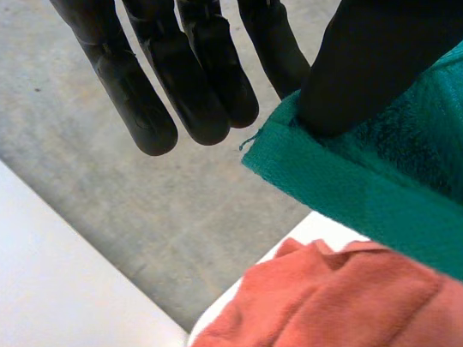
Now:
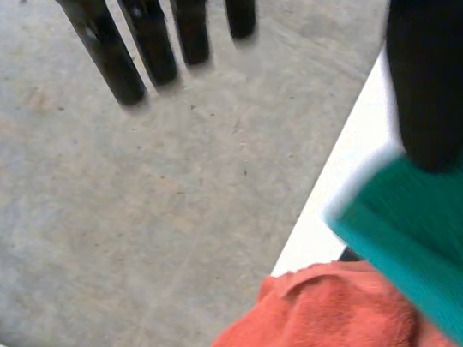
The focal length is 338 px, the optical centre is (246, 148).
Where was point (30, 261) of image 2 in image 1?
[100, 163]
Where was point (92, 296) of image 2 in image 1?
[139, 206]
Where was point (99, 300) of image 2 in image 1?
[143, 211]
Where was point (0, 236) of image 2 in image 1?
[83, 134]
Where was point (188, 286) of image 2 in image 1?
[216, 225]
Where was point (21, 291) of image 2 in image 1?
[86, 183]
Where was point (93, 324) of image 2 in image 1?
[133, 228]
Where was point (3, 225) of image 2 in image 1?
[89, 127]
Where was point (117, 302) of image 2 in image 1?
[158, 218]
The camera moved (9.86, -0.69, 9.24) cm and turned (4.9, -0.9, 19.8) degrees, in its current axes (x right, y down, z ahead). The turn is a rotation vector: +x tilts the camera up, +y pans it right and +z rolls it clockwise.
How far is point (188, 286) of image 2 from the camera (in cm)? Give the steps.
Match in image 1: (216, 225)
Lens distortion: small
With the camera's turn undone = (216, 225) rotated by (-4.9, 0.9, -19.8) degrees = (254, 260)
Parallax in x = 254 - 188 = 66 px
Pixels from centre = 254 - 246 = 8 px
Depth = (focal length * move right - pixels from centre * move ahead) / parallax = (338 * 9.86 - 8 * 9.24) / 66 = (3332.68 - 73.92) / 66 = 3258.76 / 66 = 49.4 cm
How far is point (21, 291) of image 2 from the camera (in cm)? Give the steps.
Match in image 1: (86, 183)
Lens distortion: small
With the camera's turn undone = (86, 183) rotated by (-4.9, 0.9, -19.8) degrees = (116, 264)
Parallax in x = 116 - 21 = 95 px
Pixels from centre = 116 - 246 = -130 px
Depth = (focal length * move right - pixels from centre * move ahead) / parallax = (338 * 9.86 - (-130) * 9.24) / 95 = (3332.68 - (-1201.2)) / 95 = 4533.88 / 95 = 47.7 cm
